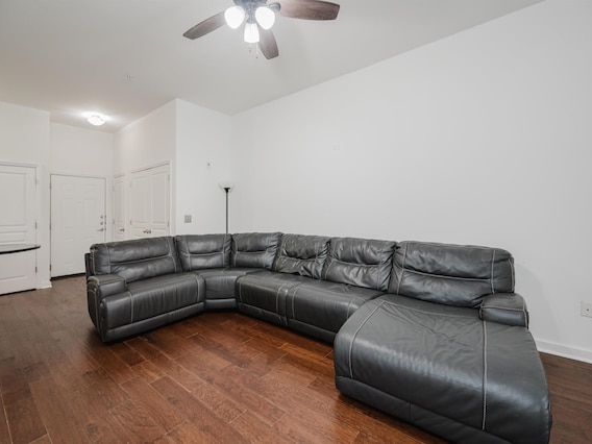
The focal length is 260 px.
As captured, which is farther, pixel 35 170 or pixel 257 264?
pixel 35 170

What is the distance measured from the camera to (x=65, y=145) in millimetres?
5060

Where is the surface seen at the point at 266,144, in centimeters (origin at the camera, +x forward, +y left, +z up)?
(424, 48, 127)

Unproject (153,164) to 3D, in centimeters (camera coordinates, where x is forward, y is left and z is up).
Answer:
(446, 244, 99)

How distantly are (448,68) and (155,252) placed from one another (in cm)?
391

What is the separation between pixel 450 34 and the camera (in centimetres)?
258

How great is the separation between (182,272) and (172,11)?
9.05 ft

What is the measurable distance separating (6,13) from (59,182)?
3.50 meters

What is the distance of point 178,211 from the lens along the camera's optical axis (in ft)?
13.4

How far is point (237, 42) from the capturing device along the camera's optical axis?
2.66 m

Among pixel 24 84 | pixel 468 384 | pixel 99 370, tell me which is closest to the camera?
pixel 468 384

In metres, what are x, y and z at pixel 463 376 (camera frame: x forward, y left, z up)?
(1.25, -0.81, -0.75)

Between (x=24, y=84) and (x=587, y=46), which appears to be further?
(x=24, y=84)

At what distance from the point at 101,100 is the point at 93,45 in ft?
5.20

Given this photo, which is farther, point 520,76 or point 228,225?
point 228,225

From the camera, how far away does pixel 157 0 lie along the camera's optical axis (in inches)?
83.7

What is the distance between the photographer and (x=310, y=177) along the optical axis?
374cm

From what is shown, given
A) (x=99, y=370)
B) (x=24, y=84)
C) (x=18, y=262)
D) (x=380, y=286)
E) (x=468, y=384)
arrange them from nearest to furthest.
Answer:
1. (x=468, y=384)
2. (x=99, y=370)
3. (x=380, y=286)
4. (x=24, y=84)
5. (x=18, y=262)

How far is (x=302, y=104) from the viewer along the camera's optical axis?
3.79 meters

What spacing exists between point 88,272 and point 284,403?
2590 millimetres

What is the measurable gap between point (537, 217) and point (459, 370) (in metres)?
1.80

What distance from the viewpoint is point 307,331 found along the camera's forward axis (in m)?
2.49

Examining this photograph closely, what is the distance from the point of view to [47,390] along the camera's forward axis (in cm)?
179
